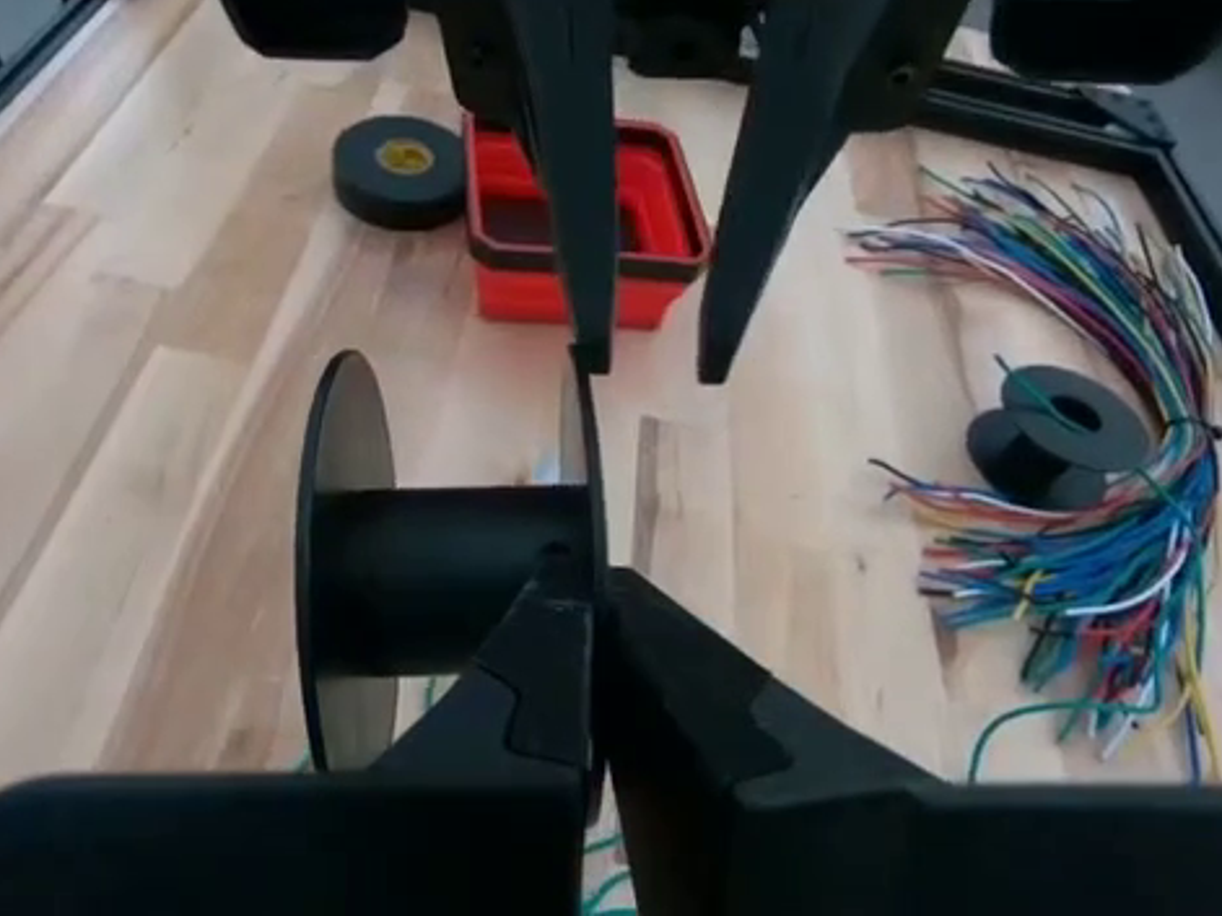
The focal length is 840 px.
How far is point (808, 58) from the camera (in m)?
0.114
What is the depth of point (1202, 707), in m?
0.341
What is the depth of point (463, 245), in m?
0.445
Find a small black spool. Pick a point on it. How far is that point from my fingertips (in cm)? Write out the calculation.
Where the fingertips would meet: at (597, 596), depth ≈ 10.9 cm
Small black spool: at (1044, 458), depth ≈ 38.1 cm
Ahead = object depth - fingertip depth = 38.1 - 10.9 = 27.2 cm
Right of the fingertips ≈ 23.1 cm
Down from the fingertips ≈ -1.7 cm
Distance = sqrt(ahead^2 + right^2 + down^2) = sqrt(27.2^2 + 23.1^2 + (-1.7)^2) = 35.7 cm
